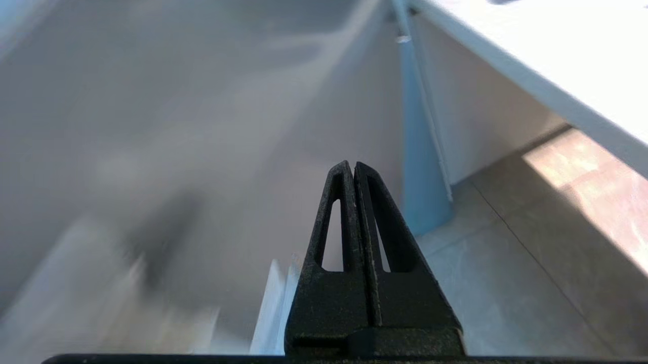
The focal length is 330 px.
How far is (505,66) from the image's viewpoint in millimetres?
409

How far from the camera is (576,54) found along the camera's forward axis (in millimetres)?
365

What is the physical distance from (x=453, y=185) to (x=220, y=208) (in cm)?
79.9

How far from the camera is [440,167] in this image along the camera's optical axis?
3.021 ft

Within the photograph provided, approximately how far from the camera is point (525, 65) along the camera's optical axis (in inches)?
15.04

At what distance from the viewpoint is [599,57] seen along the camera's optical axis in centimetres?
35.4

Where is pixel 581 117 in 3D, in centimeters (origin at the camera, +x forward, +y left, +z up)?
(33.4, -26.5, 6.9)

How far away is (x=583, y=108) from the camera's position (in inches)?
12.98

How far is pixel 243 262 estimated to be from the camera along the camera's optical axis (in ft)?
3.02

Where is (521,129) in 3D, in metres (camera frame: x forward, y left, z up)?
(1.021, -0.617, 0.171)

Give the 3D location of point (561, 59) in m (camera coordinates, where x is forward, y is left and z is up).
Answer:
(0.368, -0.269, 0.142)

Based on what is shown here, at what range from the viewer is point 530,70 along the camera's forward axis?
1.239 feet

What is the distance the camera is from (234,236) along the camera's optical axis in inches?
33.40
